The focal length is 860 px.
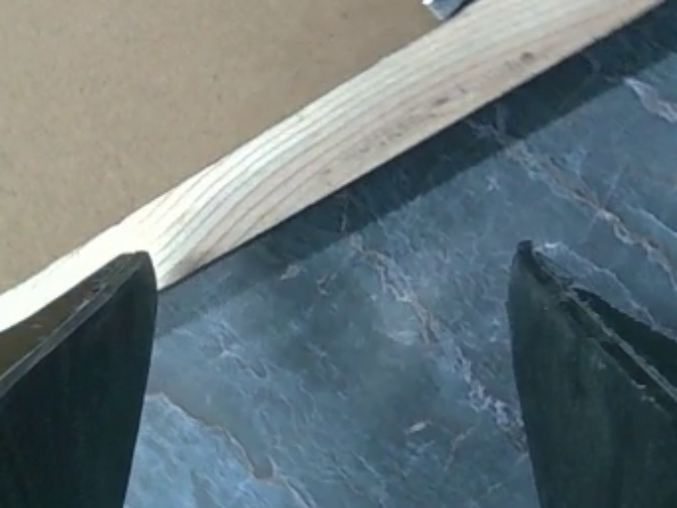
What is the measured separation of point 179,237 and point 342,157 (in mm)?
35

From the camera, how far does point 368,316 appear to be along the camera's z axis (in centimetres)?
17.2

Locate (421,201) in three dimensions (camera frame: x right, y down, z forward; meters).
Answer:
(0.016, -0.010, 0.165)

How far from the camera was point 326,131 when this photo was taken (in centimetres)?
14.7

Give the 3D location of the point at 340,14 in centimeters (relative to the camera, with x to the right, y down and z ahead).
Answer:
(0.0, -4.3, 15.2)

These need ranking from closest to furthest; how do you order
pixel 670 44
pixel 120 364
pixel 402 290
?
pixel 120 364, pixel 670 44, pixel 402 290

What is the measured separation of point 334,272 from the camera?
173 millimetres

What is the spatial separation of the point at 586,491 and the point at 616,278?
0.06 m

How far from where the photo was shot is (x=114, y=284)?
12.4 centimetres

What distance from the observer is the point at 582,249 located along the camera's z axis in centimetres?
15.8

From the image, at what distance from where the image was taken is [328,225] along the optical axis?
17.1 cm

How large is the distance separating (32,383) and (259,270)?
88mm

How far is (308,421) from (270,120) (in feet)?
0.21

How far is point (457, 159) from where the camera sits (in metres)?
0.16

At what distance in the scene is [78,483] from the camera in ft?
0.35

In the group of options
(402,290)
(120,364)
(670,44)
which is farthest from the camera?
(402,290)

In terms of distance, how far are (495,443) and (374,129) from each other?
0.221 feet

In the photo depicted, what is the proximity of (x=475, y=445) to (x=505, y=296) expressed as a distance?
0.03 metres

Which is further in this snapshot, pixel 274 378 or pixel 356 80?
pixel 274 378

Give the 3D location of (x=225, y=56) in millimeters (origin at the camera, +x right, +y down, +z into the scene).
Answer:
(-21, -37, 160)

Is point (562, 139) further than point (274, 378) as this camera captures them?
No

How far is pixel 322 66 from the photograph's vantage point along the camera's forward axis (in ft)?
0.51

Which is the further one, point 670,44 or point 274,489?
point 274,489
